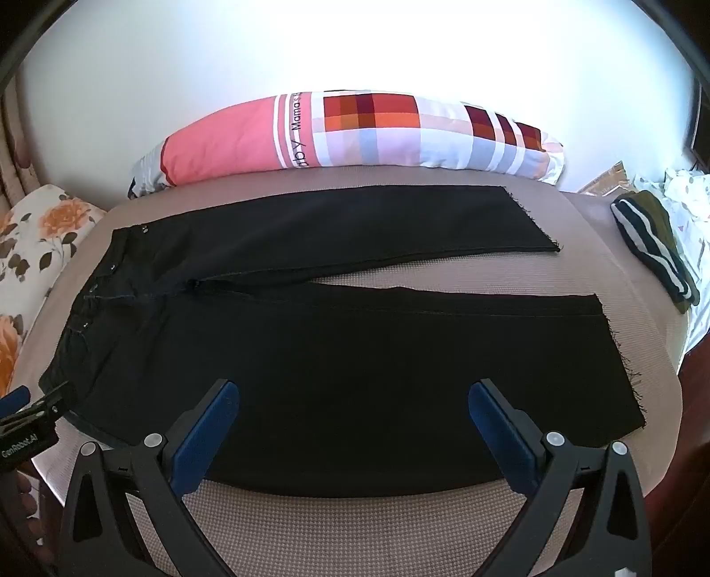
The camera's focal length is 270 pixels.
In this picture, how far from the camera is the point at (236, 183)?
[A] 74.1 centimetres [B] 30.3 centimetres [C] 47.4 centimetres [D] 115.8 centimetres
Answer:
C
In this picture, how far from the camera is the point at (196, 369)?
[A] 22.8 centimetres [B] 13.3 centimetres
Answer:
A
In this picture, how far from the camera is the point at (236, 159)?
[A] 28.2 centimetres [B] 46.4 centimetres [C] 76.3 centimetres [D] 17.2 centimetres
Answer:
B
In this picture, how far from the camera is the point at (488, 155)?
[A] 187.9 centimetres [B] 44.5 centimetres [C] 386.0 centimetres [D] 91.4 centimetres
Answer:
B
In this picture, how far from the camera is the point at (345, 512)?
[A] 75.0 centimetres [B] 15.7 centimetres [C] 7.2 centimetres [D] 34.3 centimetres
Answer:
B
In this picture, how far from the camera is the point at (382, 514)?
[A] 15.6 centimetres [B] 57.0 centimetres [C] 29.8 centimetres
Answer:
A
